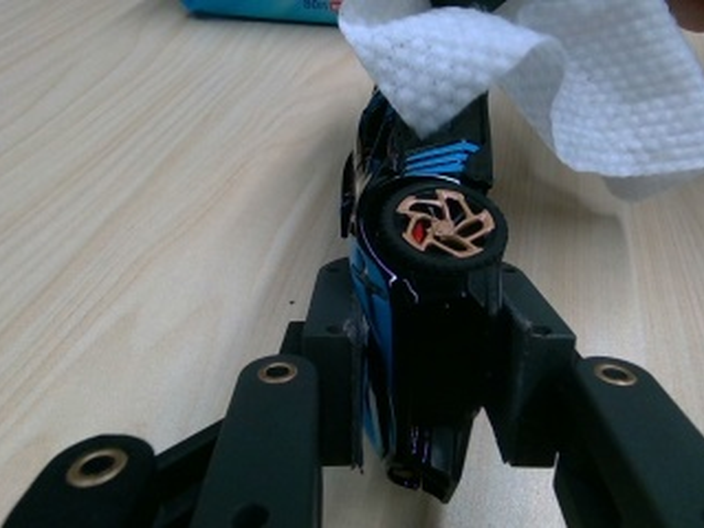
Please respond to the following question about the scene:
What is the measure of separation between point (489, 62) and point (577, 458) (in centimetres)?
7.4

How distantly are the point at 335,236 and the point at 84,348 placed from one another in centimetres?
8.4

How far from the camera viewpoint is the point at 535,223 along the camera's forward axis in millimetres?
175

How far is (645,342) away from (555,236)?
0.155 ft

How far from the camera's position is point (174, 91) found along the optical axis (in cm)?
23.1

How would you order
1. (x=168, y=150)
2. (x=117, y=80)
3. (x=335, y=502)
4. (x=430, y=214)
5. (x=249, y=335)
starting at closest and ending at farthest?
(x=430, y=214), (x=335, y=502), (x=249, y=335), (x=168, y=150), (x=117, y=80)

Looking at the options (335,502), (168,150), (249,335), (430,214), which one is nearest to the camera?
(430,214)

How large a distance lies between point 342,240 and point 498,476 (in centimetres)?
8.9

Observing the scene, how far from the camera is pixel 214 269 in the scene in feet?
0.519

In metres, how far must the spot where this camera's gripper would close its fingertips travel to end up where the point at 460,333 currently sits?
0.038

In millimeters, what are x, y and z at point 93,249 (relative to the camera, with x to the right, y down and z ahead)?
(-87, -5, 164)

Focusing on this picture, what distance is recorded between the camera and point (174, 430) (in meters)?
0.123

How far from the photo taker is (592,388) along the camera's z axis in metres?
0.064

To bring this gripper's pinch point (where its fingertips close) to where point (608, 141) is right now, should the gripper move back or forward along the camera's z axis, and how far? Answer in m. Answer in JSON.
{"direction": "forward", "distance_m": 0.030}

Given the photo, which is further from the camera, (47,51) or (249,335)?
(47,51)

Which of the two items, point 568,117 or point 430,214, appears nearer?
point 430,214

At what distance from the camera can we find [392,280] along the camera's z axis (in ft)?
0.237

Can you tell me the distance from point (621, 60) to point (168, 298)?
152mm

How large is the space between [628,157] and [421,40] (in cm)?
9.3

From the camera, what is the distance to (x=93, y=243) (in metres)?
0.166

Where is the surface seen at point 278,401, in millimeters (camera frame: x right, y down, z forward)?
(-10, 18, 63)

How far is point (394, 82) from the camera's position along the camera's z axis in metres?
0.086

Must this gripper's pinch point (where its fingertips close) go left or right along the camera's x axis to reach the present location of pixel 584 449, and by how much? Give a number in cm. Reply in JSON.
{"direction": "right", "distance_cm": 1.7}

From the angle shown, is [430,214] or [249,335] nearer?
[430,214]

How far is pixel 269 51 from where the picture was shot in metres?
0.261

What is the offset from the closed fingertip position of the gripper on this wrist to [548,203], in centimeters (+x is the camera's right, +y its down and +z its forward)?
(6.1, -3.0, 7.0)

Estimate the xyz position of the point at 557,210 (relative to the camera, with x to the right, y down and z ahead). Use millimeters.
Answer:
(79, -21, 180)
